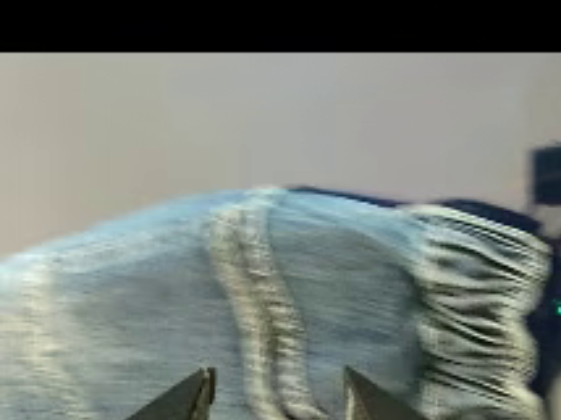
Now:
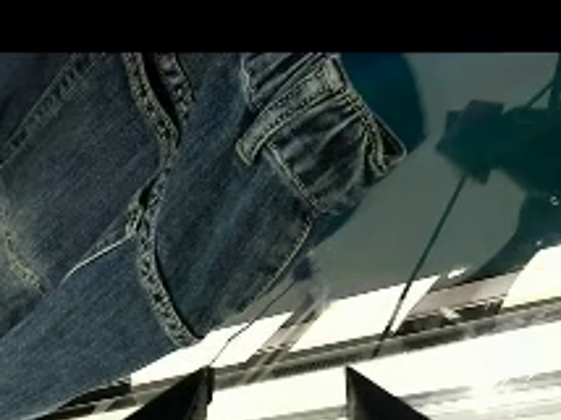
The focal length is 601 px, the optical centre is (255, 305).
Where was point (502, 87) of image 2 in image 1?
out of view
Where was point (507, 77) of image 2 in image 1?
out of view
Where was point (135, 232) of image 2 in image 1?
out of view
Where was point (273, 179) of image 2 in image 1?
out of view
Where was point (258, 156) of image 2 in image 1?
out of view
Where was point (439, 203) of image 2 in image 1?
out of view
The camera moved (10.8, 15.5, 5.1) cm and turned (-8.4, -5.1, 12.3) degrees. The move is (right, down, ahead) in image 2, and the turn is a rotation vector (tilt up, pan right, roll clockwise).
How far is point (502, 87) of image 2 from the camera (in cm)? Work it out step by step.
In image 1: out of view, so can't triangulate
Estimated depth ~ 24.8 cm
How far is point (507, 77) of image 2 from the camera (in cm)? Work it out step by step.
In image 1: out of view, so can't triangulate
Estimated depth ~ 24.6 cm
